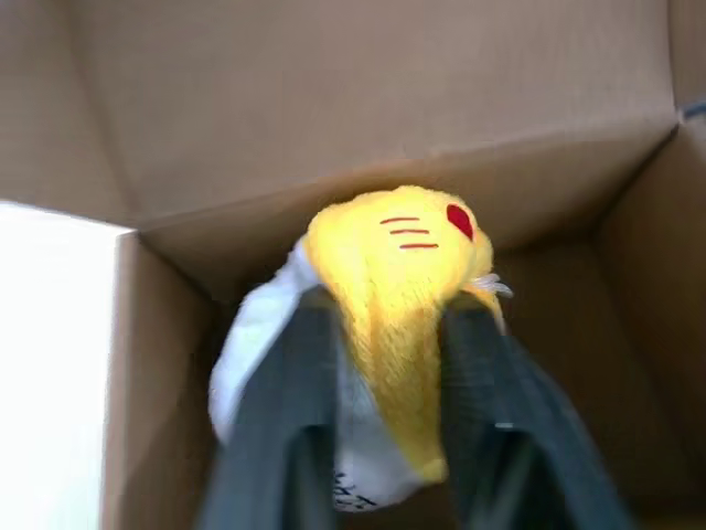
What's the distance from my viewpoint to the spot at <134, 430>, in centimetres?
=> 9.4 cm.
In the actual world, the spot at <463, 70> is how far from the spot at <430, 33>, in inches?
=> 0.5 in.
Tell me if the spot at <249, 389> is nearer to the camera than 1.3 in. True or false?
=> False.
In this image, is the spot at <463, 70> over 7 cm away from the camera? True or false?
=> True.
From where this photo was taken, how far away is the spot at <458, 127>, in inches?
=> 4.2 in.
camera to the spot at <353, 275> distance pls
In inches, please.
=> 3.3 in.
